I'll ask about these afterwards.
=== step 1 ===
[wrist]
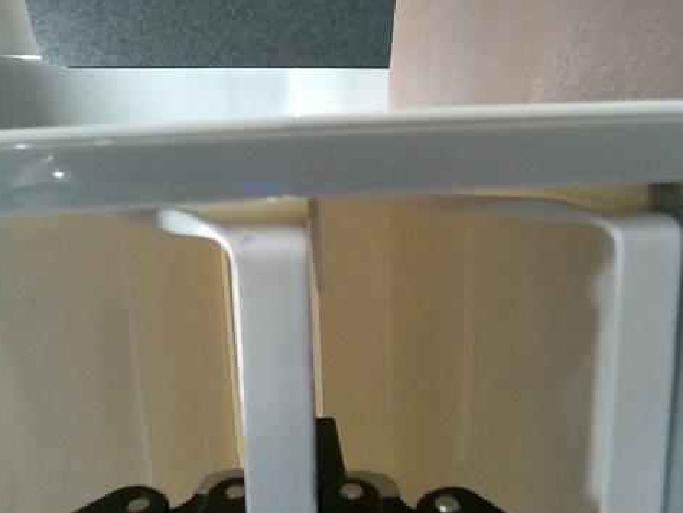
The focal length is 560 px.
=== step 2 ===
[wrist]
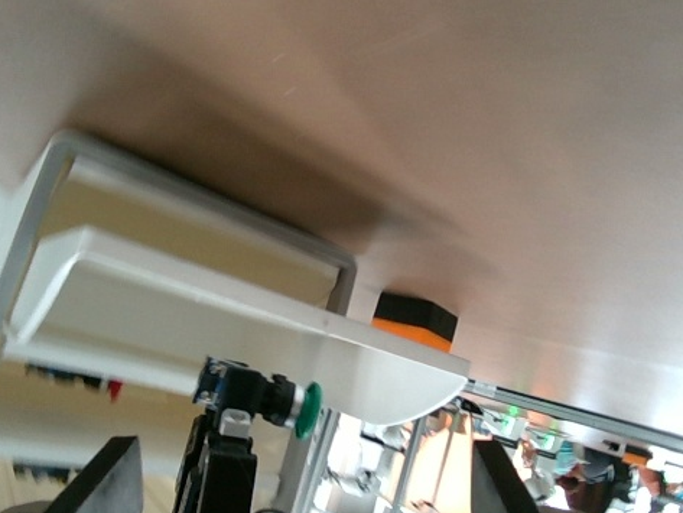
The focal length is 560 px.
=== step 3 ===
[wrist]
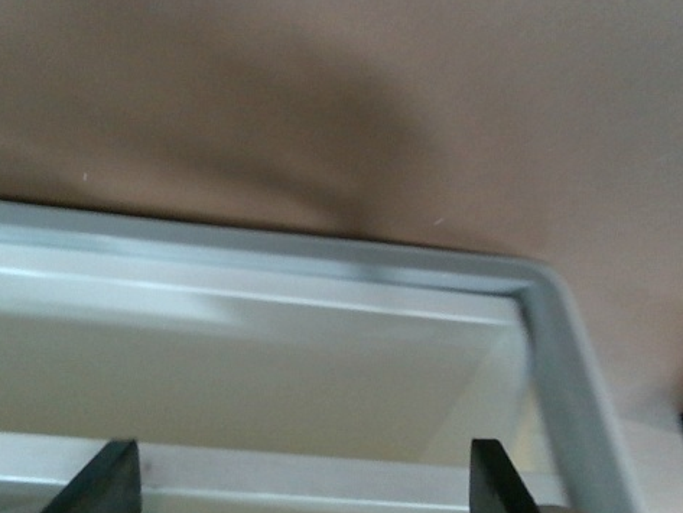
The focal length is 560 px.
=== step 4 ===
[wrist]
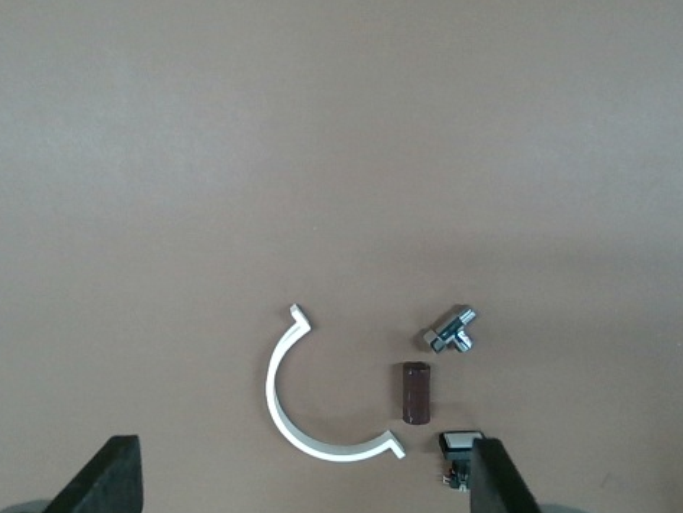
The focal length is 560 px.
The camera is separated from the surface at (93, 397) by 0.591 meters.
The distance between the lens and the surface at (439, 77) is 0.573 meters.
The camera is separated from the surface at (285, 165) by 0.574 meters.
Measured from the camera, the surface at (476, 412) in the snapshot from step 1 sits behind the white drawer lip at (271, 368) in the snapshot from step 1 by 0.126 meters.
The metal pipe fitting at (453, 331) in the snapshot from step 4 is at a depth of 0.587 meters.
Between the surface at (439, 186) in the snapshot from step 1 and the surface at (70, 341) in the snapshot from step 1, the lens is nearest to the surface at (439, 186) in the snapshot from step 1.
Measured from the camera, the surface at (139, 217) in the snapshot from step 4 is 0.571 meters away.
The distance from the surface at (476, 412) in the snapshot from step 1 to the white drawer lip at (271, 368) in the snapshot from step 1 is 0.148 meters.
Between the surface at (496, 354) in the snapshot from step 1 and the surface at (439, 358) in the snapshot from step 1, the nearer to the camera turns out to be the surface at (496, 354) in the snapshot from step 1.
